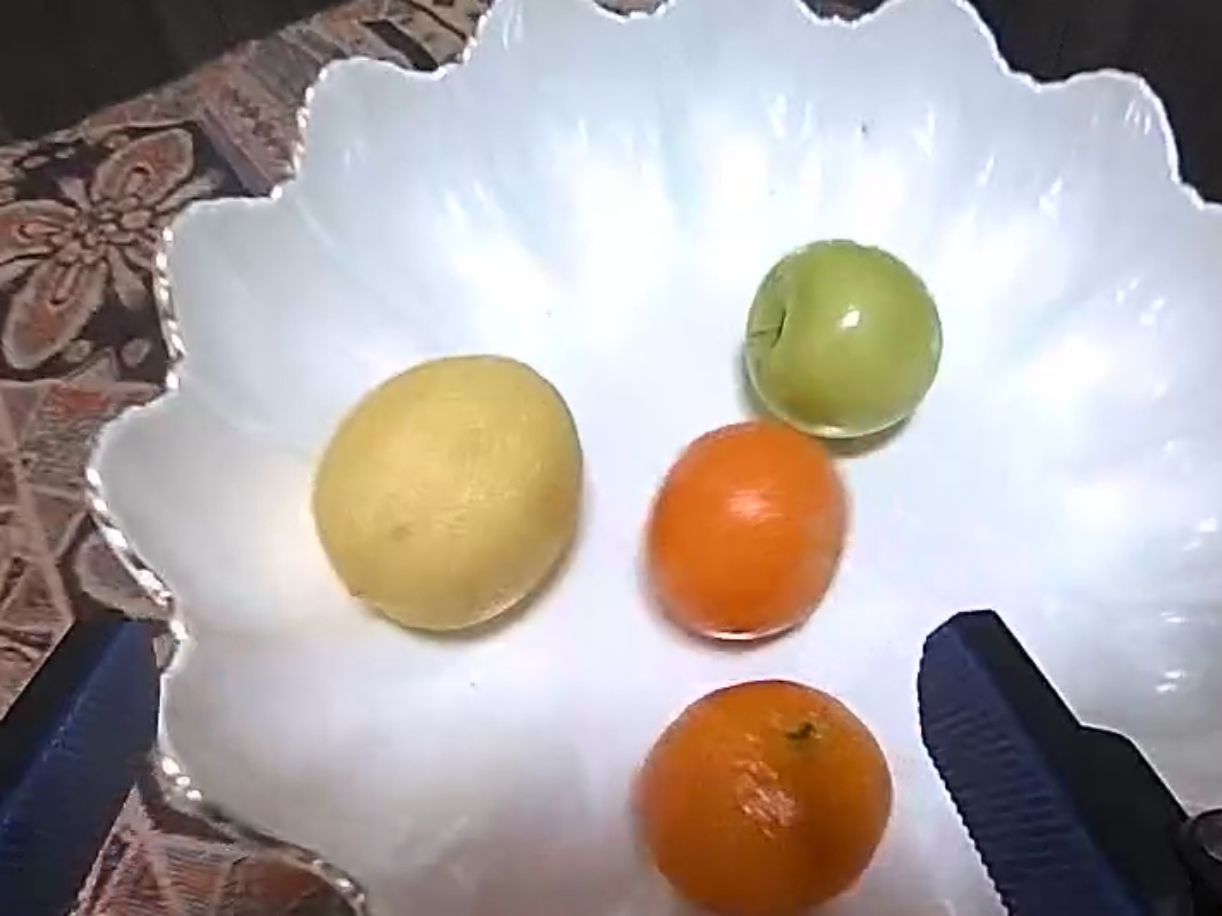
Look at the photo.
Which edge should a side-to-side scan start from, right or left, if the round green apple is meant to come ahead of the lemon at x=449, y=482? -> Right.
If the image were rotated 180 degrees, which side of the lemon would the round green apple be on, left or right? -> Left.
